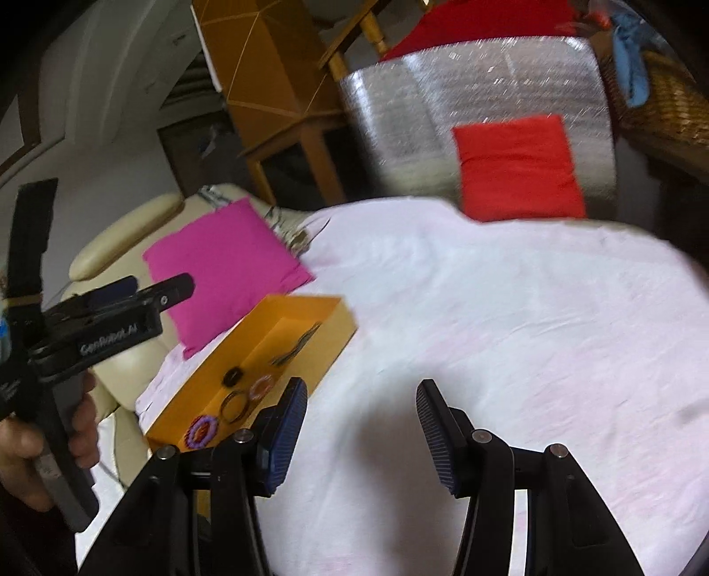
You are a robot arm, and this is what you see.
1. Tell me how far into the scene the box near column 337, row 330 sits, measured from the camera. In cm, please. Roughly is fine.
Close to 38 centimetres.
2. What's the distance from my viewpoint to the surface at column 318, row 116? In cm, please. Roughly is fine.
81 centimetres.
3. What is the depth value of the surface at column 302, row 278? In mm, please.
Its depth is about 658 millimetres.
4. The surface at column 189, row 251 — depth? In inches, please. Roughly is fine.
The camera is 23 inches from the surface at column 189, row 251.
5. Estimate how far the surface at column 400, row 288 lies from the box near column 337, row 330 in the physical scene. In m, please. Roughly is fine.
I get 0.16 metres.
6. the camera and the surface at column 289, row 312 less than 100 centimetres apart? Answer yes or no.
Yes.
